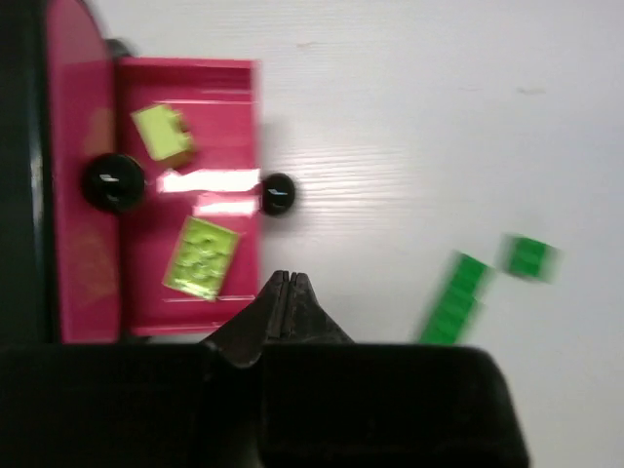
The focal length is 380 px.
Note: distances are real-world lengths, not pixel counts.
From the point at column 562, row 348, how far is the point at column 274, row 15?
~397 millimeters
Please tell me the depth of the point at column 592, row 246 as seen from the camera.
About 345 millimeters.
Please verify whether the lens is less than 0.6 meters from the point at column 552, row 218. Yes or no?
Yes
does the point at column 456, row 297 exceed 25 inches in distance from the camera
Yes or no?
No
